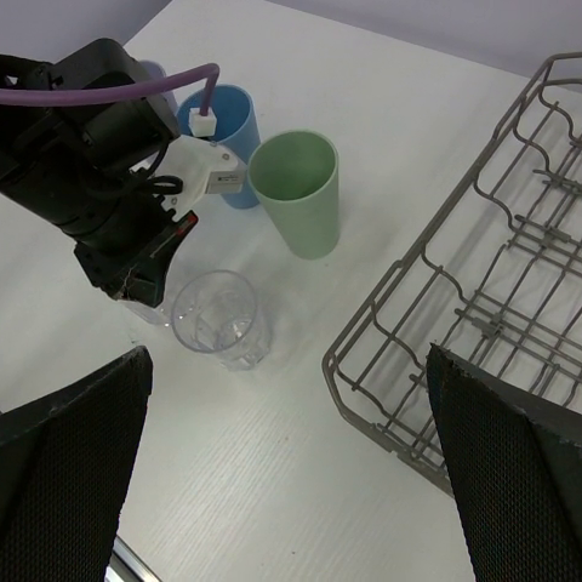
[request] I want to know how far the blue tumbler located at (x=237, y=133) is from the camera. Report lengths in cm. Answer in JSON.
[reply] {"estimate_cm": 47.1}
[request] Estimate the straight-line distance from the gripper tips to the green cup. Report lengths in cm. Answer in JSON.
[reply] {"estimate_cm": 37.4}
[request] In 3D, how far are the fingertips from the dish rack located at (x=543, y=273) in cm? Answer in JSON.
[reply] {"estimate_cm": 41.9}
